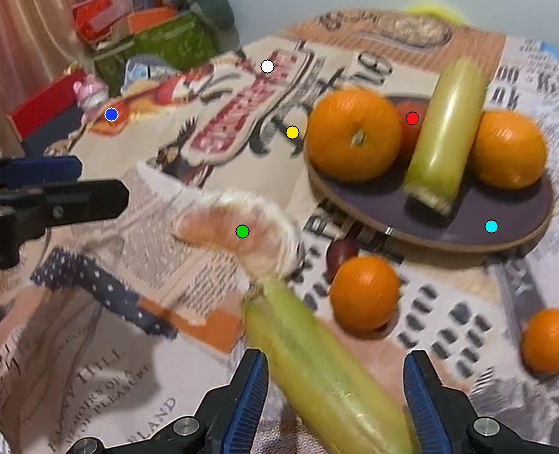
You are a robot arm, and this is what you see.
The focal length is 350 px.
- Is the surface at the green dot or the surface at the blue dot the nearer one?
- The surface at the green dot.
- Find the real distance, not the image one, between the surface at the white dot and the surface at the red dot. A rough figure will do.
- Approximately 0.28 metres.
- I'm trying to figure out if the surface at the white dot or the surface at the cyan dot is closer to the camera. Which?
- The surface at the cyan dot.
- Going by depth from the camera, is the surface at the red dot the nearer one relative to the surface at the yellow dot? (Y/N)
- Y.
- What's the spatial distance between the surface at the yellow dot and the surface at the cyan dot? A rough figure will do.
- Approximately 0.19 metres.
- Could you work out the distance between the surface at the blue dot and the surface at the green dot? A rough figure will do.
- Approximately 0.30 metres.
